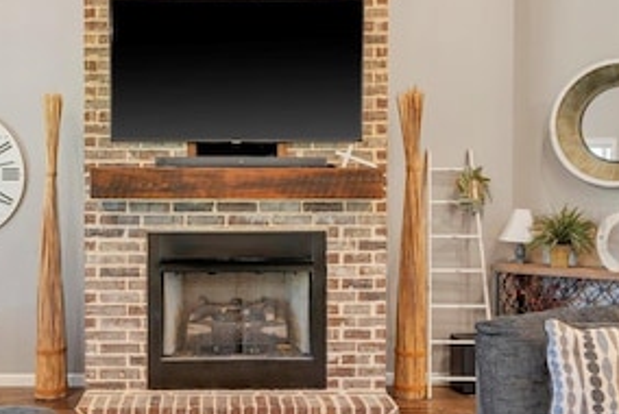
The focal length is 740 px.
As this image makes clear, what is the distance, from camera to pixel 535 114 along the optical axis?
16.2 feet

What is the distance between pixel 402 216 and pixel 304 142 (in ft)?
3.33

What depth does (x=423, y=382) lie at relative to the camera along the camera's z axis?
4.52 m

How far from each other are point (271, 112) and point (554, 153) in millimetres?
1950

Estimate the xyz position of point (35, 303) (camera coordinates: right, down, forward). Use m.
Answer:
(-1.76, 0.62, 4.59)

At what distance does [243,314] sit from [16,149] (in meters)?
1.80

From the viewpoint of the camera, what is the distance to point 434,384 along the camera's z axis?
482 centimetres

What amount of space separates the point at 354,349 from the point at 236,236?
90 centimetres

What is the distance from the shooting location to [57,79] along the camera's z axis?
4.60 metres

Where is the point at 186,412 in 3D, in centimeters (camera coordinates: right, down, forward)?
(-64, 107, 380)

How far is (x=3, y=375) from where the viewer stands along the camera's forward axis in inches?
179

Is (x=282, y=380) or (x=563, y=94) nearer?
(x=282, y=380)

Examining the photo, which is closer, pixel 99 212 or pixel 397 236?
pixel 99 212

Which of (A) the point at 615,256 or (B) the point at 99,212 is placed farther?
(A) the point at 615,256

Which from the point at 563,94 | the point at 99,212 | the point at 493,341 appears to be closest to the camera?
the point at 493,341

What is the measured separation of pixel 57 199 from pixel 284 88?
1.62 m

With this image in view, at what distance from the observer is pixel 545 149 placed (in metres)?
4.92

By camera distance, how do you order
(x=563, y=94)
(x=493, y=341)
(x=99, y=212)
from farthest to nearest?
(x=563, y=94) → (x=99, y=212) → (x=493, y=341)

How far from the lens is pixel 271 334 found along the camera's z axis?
13.8 ft

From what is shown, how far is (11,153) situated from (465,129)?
2903mm

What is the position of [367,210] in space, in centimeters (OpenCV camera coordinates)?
(31, 2, 416)

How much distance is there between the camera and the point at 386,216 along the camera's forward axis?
15.1 feet

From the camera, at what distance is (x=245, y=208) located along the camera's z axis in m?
4.11
